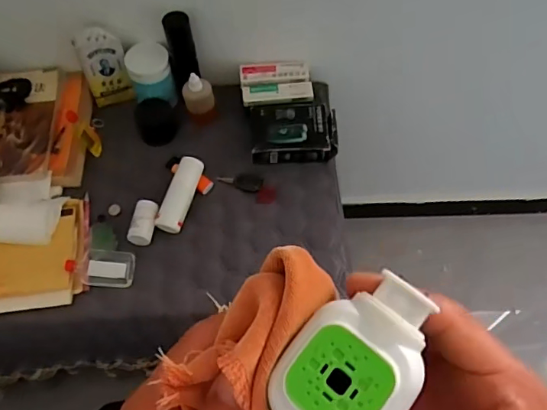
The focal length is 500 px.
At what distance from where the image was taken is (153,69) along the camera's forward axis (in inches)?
31.34

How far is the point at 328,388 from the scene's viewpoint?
195 millimetres

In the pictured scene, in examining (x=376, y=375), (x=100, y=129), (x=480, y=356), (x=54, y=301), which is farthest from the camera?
(x=100, y=129)

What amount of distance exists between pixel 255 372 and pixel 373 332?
51mm

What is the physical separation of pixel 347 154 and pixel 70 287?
781 millimetres

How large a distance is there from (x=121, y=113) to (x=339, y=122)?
562mm

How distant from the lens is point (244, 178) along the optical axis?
30.95 inches

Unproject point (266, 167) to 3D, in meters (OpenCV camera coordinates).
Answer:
(-0.012, -0.059, 0.790)

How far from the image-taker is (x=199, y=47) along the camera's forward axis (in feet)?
2.731

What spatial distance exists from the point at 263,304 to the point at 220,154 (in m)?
0.623

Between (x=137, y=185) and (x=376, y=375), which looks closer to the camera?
(x=376, y=375)

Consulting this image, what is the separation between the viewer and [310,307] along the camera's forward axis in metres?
0.215

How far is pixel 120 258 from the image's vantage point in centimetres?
70.7

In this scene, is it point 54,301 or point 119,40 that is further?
point 119,40

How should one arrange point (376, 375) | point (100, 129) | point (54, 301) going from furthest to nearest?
point (100, 129) → point (54, 301) → point (376, 375)

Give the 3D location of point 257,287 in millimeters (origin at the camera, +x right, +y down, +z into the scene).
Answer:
(-7, 36, 217)

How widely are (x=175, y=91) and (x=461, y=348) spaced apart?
69.3cm

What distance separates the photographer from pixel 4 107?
0.794m

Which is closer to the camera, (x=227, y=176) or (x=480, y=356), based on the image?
(x=480, y=356)

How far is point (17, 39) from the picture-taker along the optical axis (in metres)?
0.971

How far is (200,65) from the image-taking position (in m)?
0.830

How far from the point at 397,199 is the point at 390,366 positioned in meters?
1.132

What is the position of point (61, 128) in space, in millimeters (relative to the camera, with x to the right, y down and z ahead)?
(-339, -123, 795)
